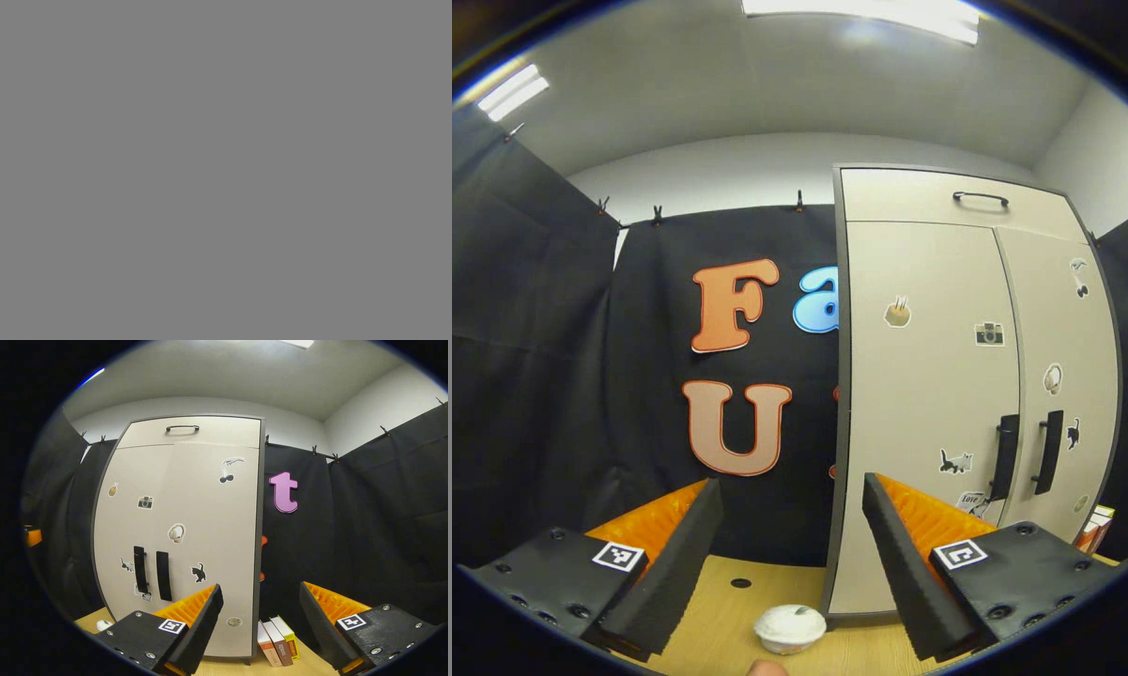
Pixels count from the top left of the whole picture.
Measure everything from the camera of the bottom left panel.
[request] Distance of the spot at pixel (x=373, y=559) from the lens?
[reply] 51.9 cm
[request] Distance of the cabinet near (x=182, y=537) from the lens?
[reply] 39.6 cm
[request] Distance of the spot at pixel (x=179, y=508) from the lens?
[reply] 41.3 cm
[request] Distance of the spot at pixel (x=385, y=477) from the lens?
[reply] 51.2 cm
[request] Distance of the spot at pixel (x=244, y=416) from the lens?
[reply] 49.9 cm
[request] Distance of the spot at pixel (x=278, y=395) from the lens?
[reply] 145.3 cm
